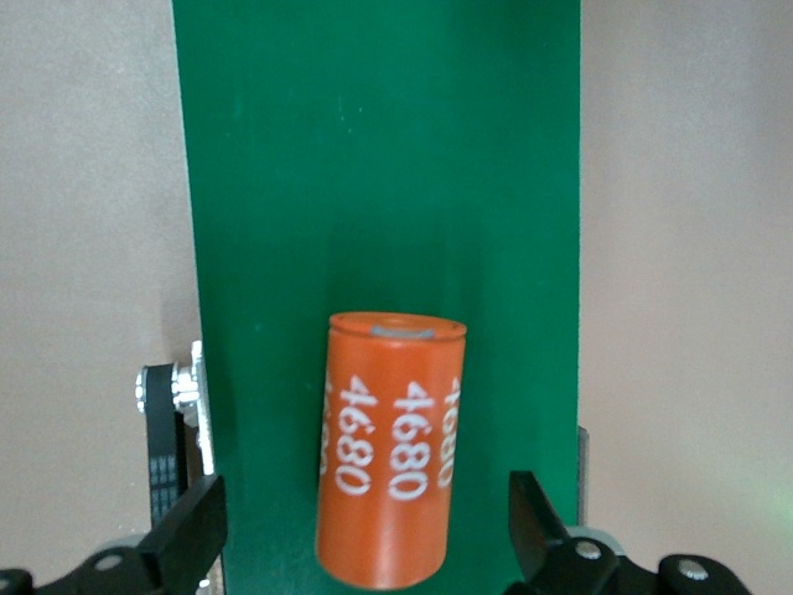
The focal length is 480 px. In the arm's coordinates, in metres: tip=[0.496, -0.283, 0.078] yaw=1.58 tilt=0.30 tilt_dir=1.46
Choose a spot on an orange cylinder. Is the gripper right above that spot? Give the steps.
Orange cylinder: pixel (390, 453)
Where the gripper would land: (370, 484)
Offset right in the picture ≈ 0.002 m
Offset up in the picture ≈ 0.020 m
Picture right, in the arm's axes = (cos(yaw), sin(yaw)) = (cos(1.58), sin(1.58)) = (-0.009, 1.000)
Picture up, in the arm's axes = (-sin(yaw), cos(yaw)) = (-1.000, -0.009)
Move = offset right · picture right + offset up · picture up = 0.002 · (-0.009, 1.000) + 0.020 · (-1.000, -0.009) = (-0.020, 0.002) m
Goal = tip + move = (0.496, -0.283) + (-0.020, 0.002) = (0.476, -0.281) m
Distance to move = √((-0.020)² + 0.002²) = 0.02010 m
Lined up (within 0.02 m)? 0.02010 ≥ 0.02, so no
